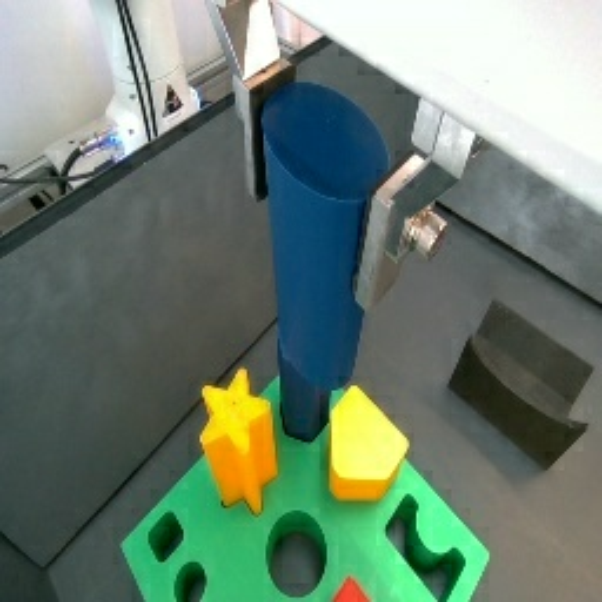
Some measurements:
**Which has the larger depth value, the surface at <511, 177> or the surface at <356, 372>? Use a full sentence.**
Between the surface at <511, 177> and the surface at <356, 372>, the one lying at greater depth is the surface at <511, 177>.

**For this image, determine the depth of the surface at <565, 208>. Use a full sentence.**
Looking through the camera, the surface at <565, 208> is about 52.5 centimetres away.

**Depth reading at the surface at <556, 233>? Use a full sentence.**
Seen from the camera, the surface at <556, 233> lies at a depth of 52.9 centimetres.

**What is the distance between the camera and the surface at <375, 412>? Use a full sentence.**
Seen from the camera, the surface at <375, 412> lies at a depth of 32.6 centimetres.

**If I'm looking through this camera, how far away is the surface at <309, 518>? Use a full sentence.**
From the lens, the surface at <309, 518> is about 34.0 centimetres away.

